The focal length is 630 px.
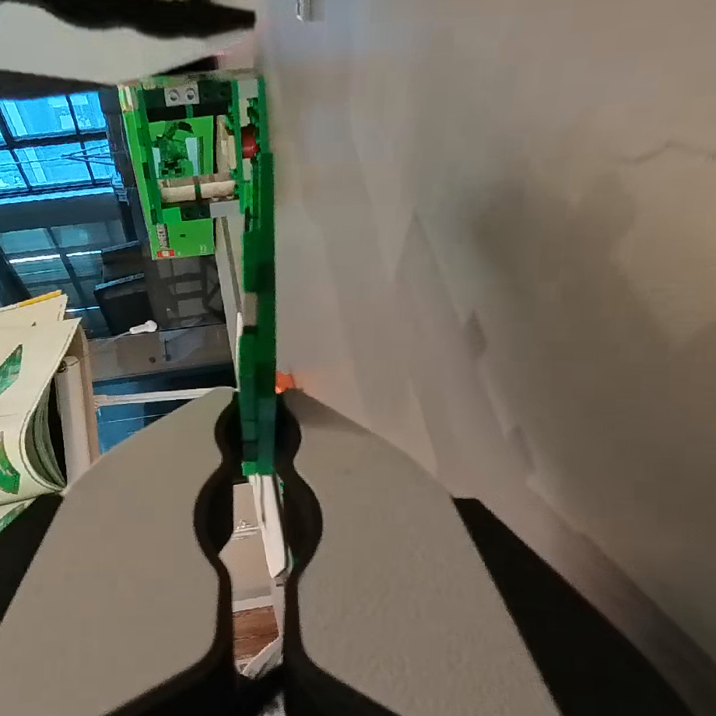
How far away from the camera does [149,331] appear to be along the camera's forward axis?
4.260 m

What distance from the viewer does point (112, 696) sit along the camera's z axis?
59mm

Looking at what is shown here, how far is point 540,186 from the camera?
4.23 inches

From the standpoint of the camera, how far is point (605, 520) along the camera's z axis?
0.099 metres

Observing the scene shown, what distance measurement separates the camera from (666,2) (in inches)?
3.24

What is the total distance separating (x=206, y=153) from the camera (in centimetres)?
57.1

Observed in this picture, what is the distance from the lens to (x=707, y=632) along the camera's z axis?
8.2cm

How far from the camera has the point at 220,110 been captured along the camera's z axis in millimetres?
323

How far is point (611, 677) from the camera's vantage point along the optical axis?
0.071m
